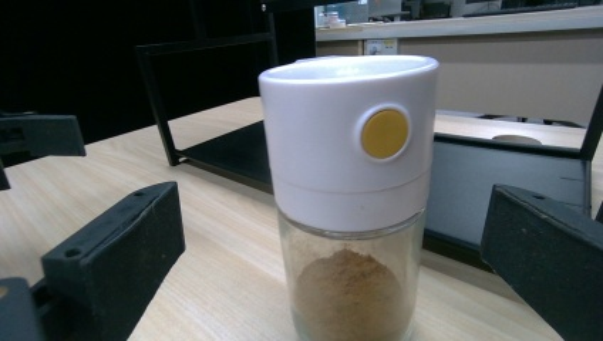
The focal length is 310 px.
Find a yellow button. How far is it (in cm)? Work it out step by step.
Position in the image: (384, 132)
Endpoints: (384, 110), (384, 158)
Apparent span = 158 − 110 = 48 px
Physical span ≈ 1.4 cm
Distance = focal length × physical span / apparent span = 310 × 1.4 / 48 = 9.0 cm
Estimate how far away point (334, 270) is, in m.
0.114
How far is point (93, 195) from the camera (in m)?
0.332
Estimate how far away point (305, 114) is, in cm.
9.0
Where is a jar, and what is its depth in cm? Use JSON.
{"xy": [349, 198], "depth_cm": 9.8}
